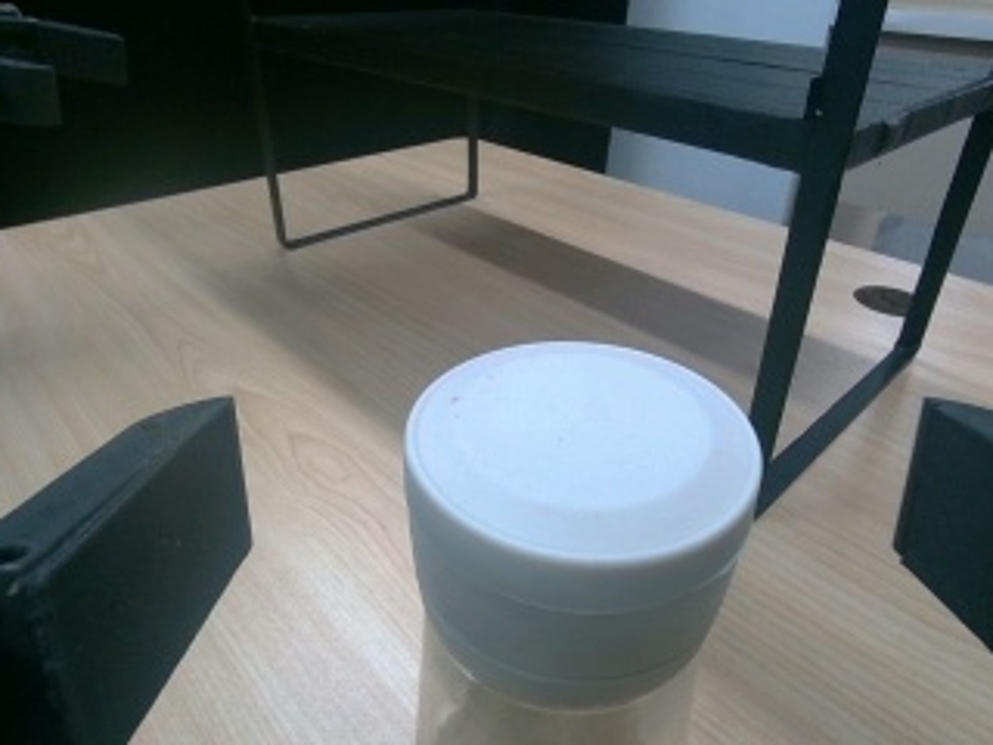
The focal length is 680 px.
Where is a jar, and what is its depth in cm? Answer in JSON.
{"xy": [578, 451], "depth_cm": 11.4}
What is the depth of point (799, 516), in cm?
31.8
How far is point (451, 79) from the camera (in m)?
0.360
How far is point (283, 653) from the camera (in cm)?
24.8
